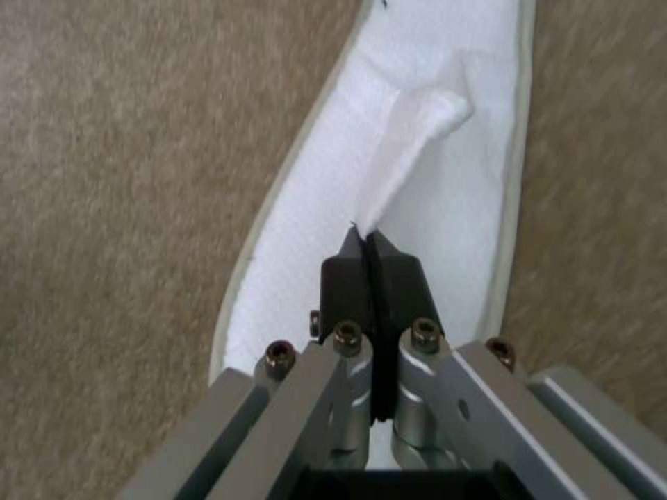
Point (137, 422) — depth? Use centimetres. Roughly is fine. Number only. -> 16
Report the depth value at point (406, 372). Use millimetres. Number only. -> 89
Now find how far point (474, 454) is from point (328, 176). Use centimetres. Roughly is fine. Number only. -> 12
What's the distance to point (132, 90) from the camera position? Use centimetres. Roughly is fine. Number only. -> 22
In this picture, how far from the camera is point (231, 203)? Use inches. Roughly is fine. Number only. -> 7
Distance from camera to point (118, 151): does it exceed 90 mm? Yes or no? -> yes
